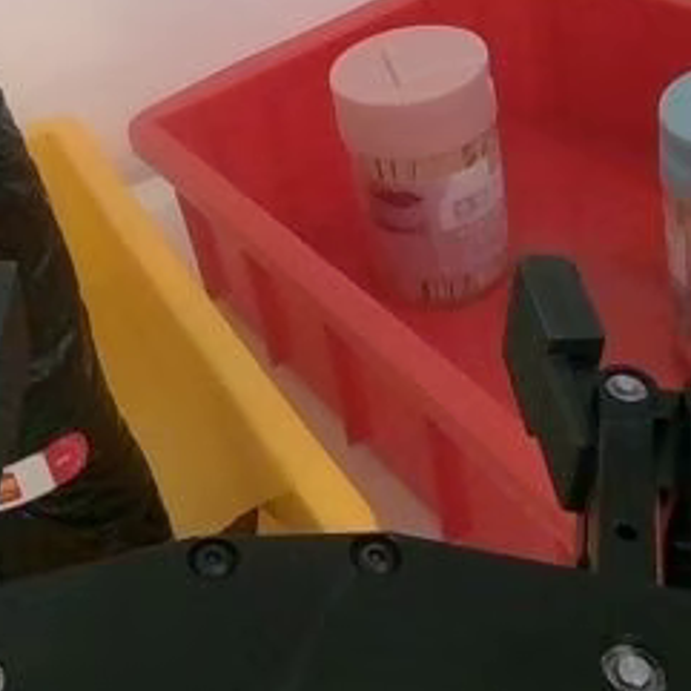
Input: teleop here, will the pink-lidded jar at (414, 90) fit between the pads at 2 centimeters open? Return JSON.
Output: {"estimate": false}
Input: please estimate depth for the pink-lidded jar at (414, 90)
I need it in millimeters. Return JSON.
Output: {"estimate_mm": 349}
